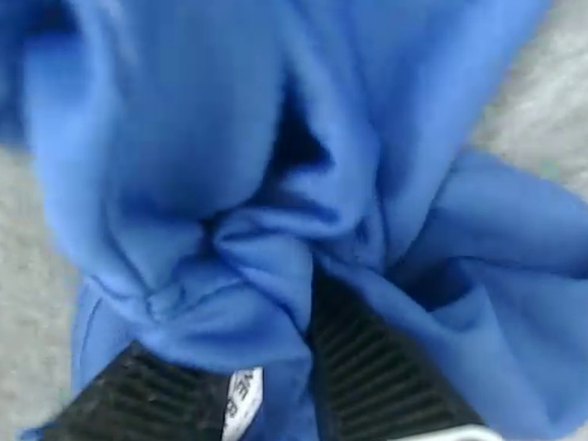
more distant: pixel (6, 250) or pixel (448, 409):
pixel (6, 250)
more distant: pixel (87, 394) or pixel (506, 420):
pixel (506, 420)
direct distance pixel (506, 420)–pixel (6, 250):
4.8 inches
pixel (335, 190) depth from viewpoint:
4.1 inches
pixel (336, 345) camera distance:
4.0 inches
